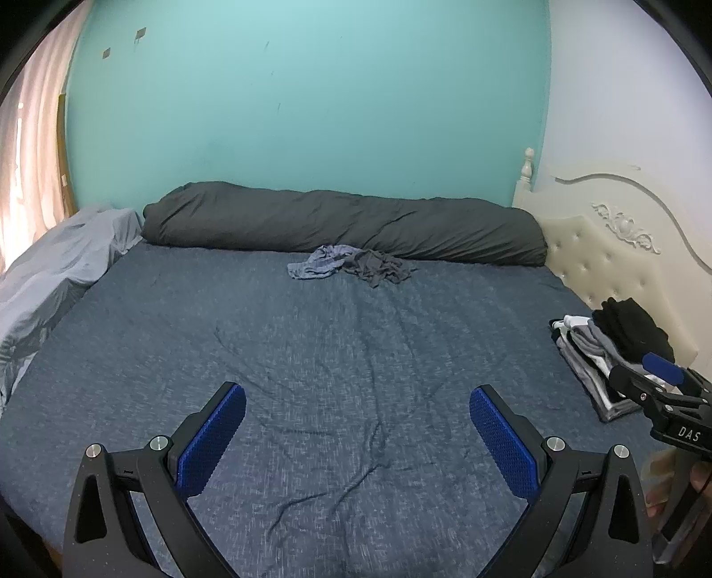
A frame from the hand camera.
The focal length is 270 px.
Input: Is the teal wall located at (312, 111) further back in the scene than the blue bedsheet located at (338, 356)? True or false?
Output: True
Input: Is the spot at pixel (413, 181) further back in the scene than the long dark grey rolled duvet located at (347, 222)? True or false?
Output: True
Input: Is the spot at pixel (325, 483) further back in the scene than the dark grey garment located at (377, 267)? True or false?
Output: False
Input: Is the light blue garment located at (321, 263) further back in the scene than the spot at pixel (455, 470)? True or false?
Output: True
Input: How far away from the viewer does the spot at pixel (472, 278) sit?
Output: 100.7 cm
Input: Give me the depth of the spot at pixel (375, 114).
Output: 104.9 cm
